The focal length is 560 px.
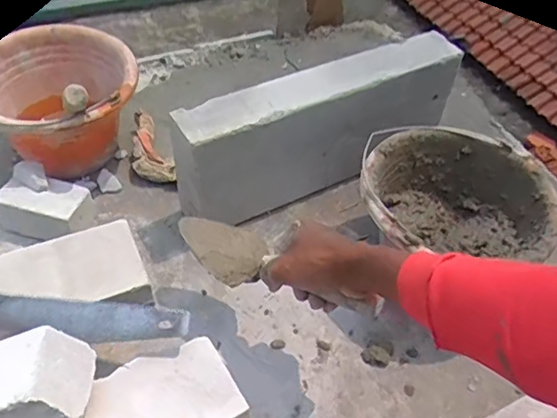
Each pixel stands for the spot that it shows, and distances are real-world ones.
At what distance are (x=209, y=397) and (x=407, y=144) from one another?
0.44m

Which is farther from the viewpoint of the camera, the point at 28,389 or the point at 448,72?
the point at 448,72

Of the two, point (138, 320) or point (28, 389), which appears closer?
point (28, 389)

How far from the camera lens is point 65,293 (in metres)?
0.72

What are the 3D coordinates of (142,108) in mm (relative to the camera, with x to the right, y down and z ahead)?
(-241, -179, 1001)

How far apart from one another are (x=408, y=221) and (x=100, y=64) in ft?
1.90

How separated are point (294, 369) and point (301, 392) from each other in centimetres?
3.2

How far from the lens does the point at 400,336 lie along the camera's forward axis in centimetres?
76.9

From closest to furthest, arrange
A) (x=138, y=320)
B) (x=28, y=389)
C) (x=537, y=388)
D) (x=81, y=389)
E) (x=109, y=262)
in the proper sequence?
(x=537, y=388) < (x=28, y=389) < (x=81, y=389) < (x=138, y=320) < (x=109, y=262)

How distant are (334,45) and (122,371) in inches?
33.40

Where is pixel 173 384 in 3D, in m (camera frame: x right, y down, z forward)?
(-0.119, 0.201, 0.644)

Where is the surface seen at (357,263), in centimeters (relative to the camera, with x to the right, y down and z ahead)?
(7.3, 5.1, 52.3)

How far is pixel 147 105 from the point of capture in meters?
1.00

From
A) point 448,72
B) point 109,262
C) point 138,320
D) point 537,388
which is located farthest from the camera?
point 448,72

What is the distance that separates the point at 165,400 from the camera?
24.94 inches

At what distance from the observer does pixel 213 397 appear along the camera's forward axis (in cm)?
64.0

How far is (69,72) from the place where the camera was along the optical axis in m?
0.98

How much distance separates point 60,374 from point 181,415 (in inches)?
5.49

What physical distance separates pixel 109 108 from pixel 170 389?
41.5cm

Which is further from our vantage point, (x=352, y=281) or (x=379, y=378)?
(x=379, y=378)

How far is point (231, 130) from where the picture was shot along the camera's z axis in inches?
29.02

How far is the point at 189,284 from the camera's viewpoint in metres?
0.82

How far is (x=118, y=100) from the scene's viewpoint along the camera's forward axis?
82.9 centimetres
